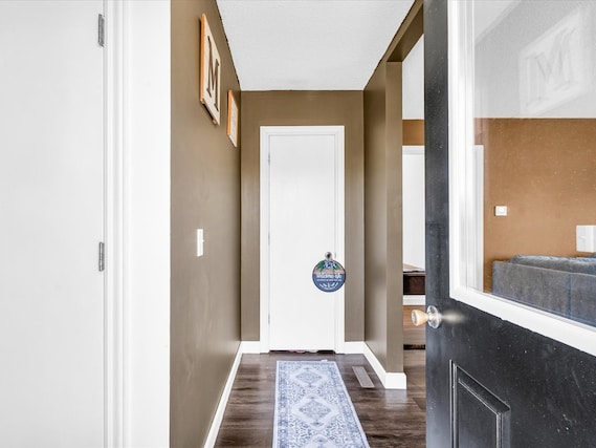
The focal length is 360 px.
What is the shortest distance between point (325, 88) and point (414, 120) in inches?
67.8

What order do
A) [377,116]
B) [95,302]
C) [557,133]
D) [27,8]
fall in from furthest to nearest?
1. [377,116]
2. [95,302]
3. [27,8]
4. [557,133]

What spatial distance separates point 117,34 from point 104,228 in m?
0.61

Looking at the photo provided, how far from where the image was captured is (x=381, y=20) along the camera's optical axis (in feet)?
7.68

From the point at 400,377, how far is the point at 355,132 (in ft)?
7.20

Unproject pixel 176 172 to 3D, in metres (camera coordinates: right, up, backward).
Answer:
(-0.44, 0.19, -1.29)

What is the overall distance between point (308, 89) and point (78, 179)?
9.48ft

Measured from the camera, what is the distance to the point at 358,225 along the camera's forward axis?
137 inches

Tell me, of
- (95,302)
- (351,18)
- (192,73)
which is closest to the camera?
(95,302)

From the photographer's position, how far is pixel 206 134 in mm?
1899

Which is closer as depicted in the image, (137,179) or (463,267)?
(463,267)

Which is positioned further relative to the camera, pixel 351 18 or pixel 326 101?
pixel 326 101

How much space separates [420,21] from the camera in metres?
2.18

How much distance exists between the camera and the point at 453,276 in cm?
84

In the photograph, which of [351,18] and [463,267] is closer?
[463,267]

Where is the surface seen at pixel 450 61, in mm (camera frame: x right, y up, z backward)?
(358, 380, -841)

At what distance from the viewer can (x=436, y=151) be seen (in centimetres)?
91

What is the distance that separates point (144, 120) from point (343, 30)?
5.93ft

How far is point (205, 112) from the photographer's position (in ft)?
6.07

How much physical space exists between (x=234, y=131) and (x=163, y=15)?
180 centimetres

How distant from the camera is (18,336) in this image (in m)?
0.71

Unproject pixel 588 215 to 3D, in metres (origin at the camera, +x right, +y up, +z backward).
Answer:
(0.42, 0.01, -0.52)

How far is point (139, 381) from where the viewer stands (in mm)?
1172
